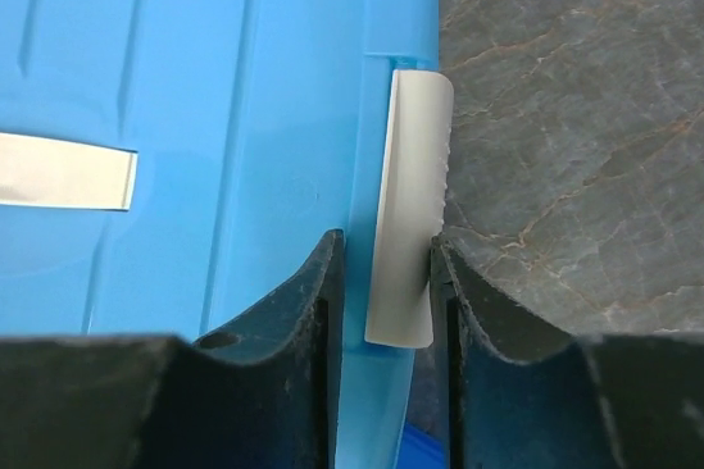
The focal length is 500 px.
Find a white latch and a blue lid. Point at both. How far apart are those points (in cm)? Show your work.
White latch: at (33, 171), depth ≈ 17.6 cm
Blue lid: at (216, 26), depth ≈ 17.2 cm
Gap in the image plane ≈ 8.3 cm
Depth gap = 17.6 − 17.2 = 0.4 cm
Straight-line distance = √(gap in the image plane² + depth gap²) = √(8.3² + 0.4²) = 8.3 cm
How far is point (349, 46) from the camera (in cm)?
16.3
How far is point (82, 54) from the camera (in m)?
0.180
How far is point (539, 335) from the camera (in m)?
0.076
